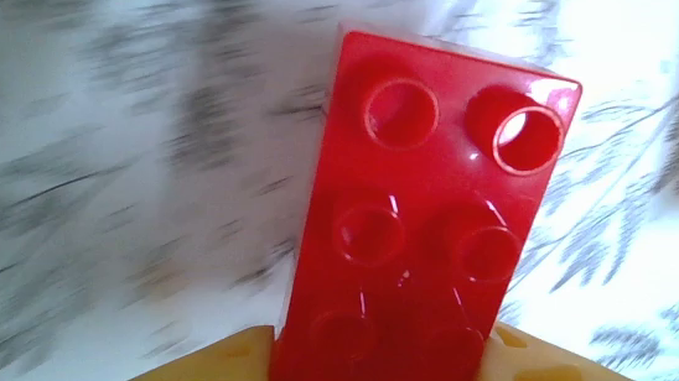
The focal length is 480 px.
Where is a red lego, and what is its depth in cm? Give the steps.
Pixel: (434, 209)
Endpoints: (305, 228), (511, 274)
Span in pixels = √((511 - 305)² + (274 - 228)²) = 211 px
True span ≈ 2.9 cm
Depth = focal length × true span / span in pixels = 480 × 2.9 / 211 = 6.6 cm
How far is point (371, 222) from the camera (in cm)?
6.5
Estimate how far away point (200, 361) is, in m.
0.076
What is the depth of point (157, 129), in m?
0.101
